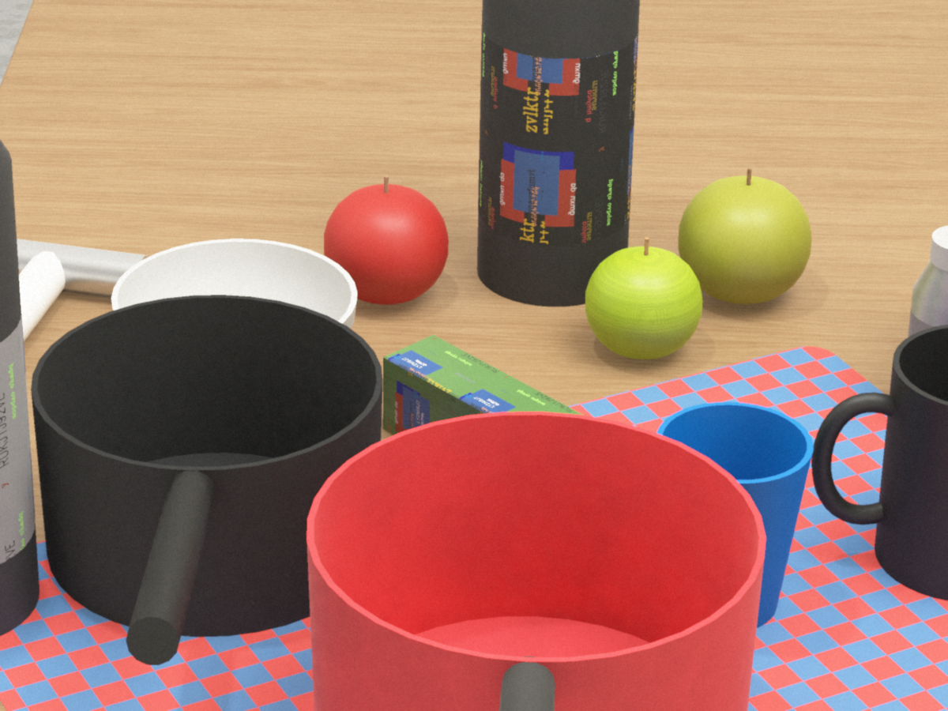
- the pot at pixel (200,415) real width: 0.15 m
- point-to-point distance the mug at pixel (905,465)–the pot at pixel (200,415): 0.37 m
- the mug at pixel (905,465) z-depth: 1.46 m
